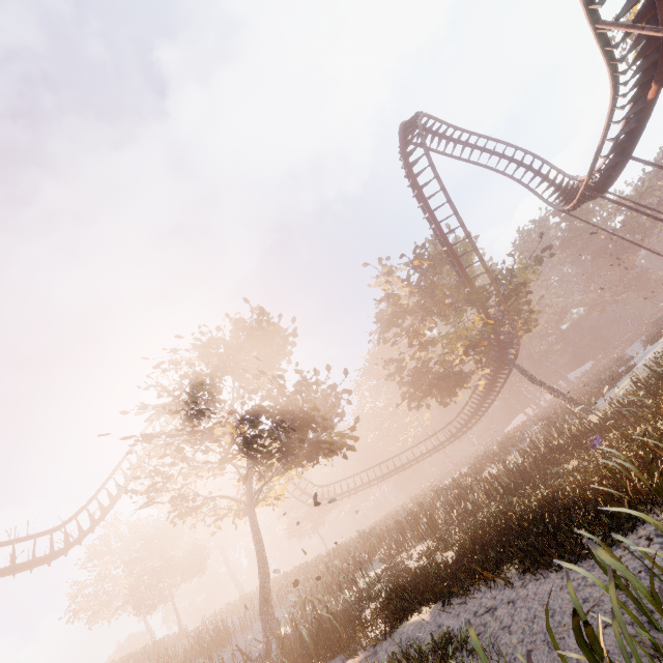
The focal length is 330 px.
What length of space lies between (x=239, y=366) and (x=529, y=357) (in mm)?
68337

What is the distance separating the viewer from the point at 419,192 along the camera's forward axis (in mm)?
22266

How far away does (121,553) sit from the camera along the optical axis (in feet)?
149

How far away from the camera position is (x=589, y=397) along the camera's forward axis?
35.1 m

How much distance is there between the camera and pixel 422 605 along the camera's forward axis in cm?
848

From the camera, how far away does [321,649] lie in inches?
367

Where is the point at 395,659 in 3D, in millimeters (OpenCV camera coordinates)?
(1224, 6298, 6367)

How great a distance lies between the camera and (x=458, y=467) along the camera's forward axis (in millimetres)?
51312

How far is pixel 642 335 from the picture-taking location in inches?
2299

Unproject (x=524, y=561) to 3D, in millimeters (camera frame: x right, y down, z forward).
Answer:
(3882, 4631, 6660)

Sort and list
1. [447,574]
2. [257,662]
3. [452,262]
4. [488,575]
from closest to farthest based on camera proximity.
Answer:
1. [488,575]
2. [447,574]
3. [257,662]
4. [452,262]

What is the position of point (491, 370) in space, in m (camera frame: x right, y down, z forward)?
(14.60, 3.54, 30.23)

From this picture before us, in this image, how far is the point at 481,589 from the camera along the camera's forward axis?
7.11 meters

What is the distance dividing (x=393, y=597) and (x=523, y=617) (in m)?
5.69

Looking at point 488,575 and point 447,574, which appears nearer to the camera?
point 488,575

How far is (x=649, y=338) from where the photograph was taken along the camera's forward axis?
4741 centimetres

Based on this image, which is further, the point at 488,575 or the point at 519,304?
the point at 519,304

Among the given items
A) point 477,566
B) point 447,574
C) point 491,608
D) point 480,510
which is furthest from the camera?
point 480,510

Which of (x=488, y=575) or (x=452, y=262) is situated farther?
(x=452, y=262)

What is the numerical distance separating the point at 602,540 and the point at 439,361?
22.8 m

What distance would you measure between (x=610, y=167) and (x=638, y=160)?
53.7 inches

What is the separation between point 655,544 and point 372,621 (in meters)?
8.19

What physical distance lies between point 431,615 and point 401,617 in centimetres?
136
